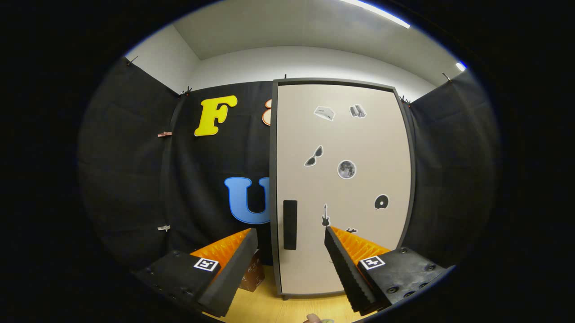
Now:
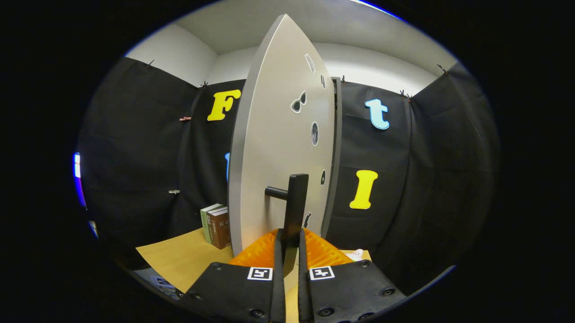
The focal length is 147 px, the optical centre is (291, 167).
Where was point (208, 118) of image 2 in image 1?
[196, 133]
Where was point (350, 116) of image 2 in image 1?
hidden
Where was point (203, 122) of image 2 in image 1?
[189, 138]
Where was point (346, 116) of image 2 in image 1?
hidden
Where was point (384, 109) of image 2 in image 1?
hidden
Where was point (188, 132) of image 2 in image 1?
[169, 151]
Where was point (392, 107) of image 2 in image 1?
hidden
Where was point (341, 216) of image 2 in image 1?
hidden
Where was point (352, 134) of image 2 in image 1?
hidden
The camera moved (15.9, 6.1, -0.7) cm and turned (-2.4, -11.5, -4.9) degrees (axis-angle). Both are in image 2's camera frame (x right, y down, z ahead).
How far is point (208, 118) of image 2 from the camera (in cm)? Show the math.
Match in image 1: (196, 133)
Lens distortion: too large to triangulate
Depth by eye ≈ 92.3 cm
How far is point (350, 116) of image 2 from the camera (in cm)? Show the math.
Match in image 1: hidden, so can't triangulate
Depth by eye ≈ 96.4 cm
